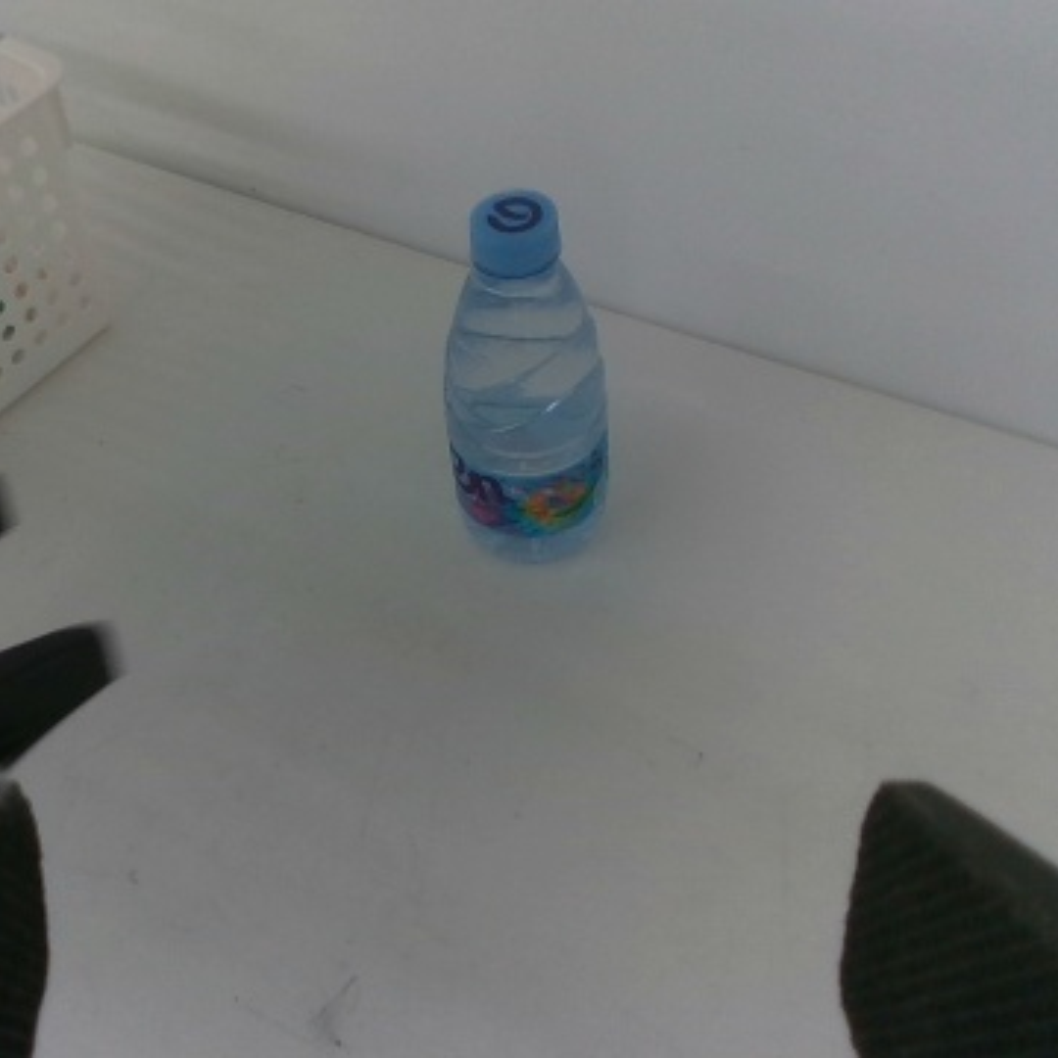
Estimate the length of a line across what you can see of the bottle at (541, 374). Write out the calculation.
Physical size ≈ 6.0 cm
Edges: (444, 381), (602, 371)
Apparent size = √((602 − 444)² + (381 − 371)²) = 158 px
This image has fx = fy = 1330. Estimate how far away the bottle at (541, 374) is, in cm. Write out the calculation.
Depth = focal length × physical size ÷ apparent size = 1330 × 6.0 ÷ 158 = 50.5 cm
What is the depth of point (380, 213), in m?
0.718
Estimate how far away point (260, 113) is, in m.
0.711
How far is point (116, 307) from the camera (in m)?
0.707
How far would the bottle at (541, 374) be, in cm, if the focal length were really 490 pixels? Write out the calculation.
Depth = focal length × physical size ÷ apparent size = 490 × 6.0 ÷ 158 = 18.6 cm
